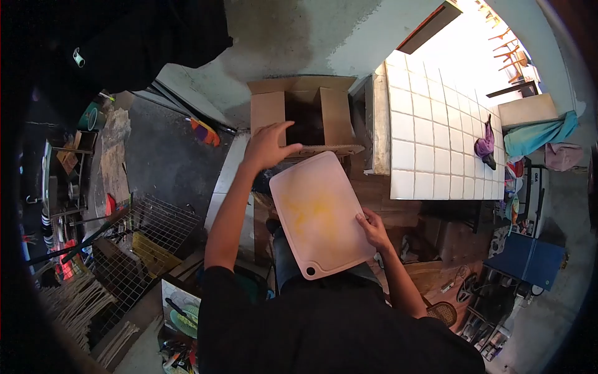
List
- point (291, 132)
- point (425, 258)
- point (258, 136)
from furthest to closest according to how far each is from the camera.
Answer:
point (425, 258)
point (291, 132)
point (258, 136)

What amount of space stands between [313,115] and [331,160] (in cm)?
31.0

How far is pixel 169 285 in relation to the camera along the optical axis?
21.87 inches

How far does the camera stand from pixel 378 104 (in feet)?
1.581

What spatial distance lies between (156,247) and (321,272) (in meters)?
1.074

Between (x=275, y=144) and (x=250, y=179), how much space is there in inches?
4.05

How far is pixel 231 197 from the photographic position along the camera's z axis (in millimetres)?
373

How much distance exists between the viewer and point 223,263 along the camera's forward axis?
13.32 inches

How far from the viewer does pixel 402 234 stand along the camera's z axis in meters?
1.601

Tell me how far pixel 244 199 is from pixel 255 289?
0.849 m

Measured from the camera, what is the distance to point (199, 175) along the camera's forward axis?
1.286m

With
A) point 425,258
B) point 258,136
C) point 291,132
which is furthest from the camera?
point 425,258

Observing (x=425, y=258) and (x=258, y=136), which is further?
(x=425, y=258)

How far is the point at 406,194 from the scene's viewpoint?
1.637 feet

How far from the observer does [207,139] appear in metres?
1.273

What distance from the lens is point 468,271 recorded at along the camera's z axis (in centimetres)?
183.1

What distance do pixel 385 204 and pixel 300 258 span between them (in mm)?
1108

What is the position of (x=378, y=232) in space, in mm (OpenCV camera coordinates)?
(182, 119, 491)

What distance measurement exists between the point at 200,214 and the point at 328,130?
3.934 feet

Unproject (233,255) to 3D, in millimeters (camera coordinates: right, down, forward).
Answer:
(-166, 141, 364)

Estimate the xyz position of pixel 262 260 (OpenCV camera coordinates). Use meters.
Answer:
(-0.388, 0.570, 1.405)

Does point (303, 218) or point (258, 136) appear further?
point (303, 218)

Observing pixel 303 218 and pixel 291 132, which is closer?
pixel 303 218
